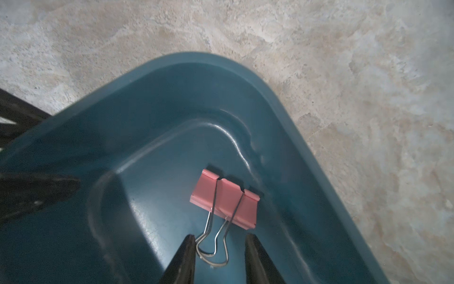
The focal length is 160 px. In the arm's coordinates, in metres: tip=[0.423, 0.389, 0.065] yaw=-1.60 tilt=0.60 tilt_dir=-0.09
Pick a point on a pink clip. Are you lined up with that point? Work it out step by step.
Pink clip: at (229, 192)
Spot straight below the gripper: (219, 222)
Error right in the picture ≈ 0.007 m
Error up in the picture ≈ 0.023 m
Picture right, in the arm's axes = (cos(yaw), sin(yaw)) = (cos(-1.60), sin(-1.60)) = (-0.029, -1.000)
Picture up, in the arm's axes = (-sin(yaw), cos(yaw)) = (1.000, -0.029)
Move = error right · picture right + error up · picture up = 0.007 · (-0.029, -1.000) + 0.023 · (1.000, -0.029) = (0.023, -0.008) m
New position = tip + move = (0.423, 0.389) + (0.023, -0.008) = (0.446, 0.381) m
Distance to move = √(0.023² + (-0.008)²) = 0.024 m
Lined up (within 0.02 m)? 0.024 ≥ 0.02, so no
